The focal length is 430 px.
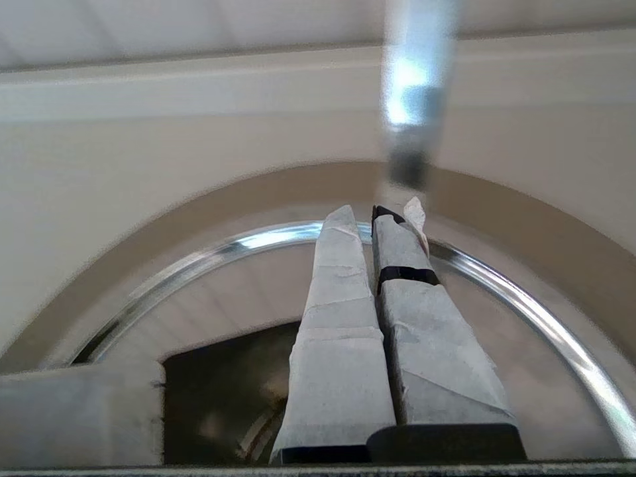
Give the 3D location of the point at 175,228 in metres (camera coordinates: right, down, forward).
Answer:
(-0.067, -0.005, 0.203)

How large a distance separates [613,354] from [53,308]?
0.22 meters

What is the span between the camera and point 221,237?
0.635 feet

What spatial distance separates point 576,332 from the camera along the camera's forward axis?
14.4cm

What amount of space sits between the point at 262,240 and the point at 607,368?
13.9 cm

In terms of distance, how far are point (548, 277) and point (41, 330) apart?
0.686 ft

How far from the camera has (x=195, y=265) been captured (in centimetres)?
19.0

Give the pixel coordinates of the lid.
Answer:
[224, 299]

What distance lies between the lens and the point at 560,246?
0.548ft

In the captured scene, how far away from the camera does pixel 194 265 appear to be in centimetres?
19.0

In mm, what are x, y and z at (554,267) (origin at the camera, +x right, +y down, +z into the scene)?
(91, 11, 161)

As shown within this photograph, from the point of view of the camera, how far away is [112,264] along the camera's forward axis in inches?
7.85

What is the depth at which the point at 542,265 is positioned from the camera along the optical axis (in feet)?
0.53

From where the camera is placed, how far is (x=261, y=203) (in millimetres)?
202
